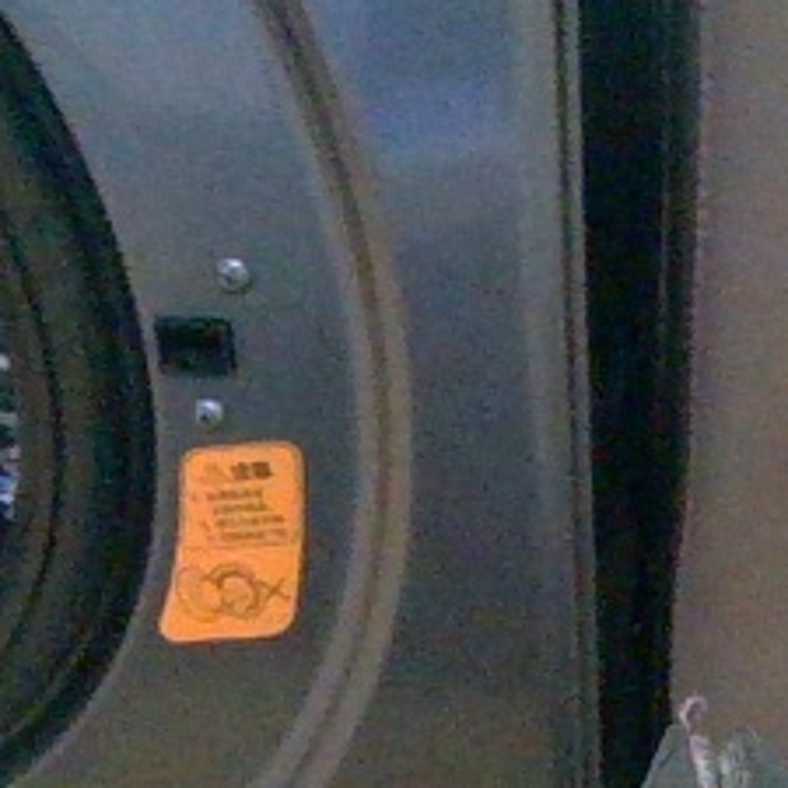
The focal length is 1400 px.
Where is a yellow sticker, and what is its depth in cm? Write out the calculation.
Pixel: (236, 572)
Edge pixels: (180, 542), (302, 542)
Apparent span = 302 - 180 = 122 px
True span ≈ 3.2 cm
Distance from the camera = focal length · true span / apparent span = 1400 · 3.2 / 122 = 36.7 cm
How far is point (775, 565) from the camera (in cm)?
37.4
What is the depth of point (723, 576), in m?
0.378
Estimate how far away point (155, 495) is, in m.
0.351
